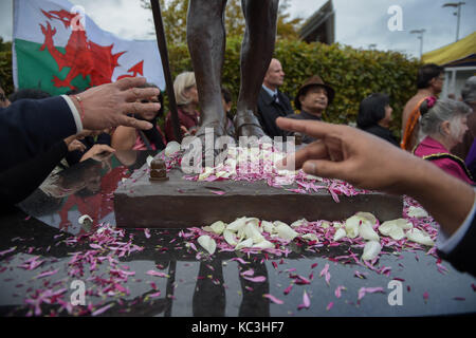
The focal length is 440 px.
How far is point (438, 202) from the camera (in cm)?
109.1
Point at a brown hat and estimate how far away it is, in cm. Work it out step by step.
Position in the image: (311, 83)
Opposite edges: (297, 93), (331, 87)
Size in pixels = sqrt((331 - 297)^2 + (93 - 87)^2) = 35 px
True size ≈ 23.7 cm
Distance = focal length * true size / size in pixels = 440 * 23.7 / 35 = 297.9 cm
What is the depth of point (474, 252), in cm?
109.3
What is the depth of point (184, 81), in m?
3.273
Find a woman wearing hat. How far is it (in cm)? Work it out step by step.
Position in the image: (312, 101)
Opposite edges: (303, 142), (319, 77)
Size in pixels = sqrt((319 - 303)^2 + (142 - 77)^2) = 67 px
True size ≈ 46.5 cm
Distance = focal length * true size / size in pixels = 440 * 46.5 / 67 = 305.4 cm
